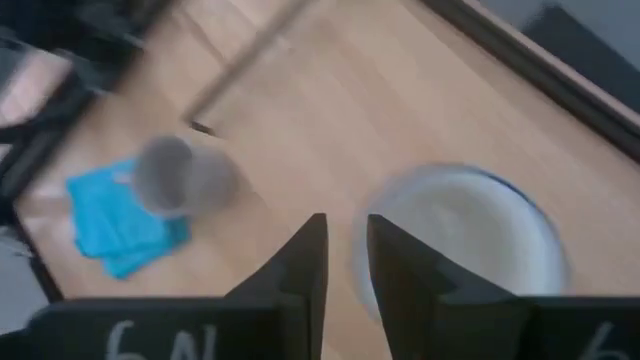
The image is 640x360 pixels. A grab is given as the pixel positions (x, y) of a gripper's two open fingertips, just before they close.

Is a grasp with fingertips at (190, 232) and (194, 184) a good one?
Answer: Yes

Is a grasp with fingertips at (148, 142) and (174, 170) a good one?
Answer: Yes

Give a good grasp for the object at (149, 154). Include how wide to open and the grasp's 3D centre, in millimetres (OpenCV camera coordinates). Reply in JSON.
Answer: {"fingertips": [[165, 231], [187, 193]], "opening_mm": 59, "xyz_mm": [-183, 42, 417]}

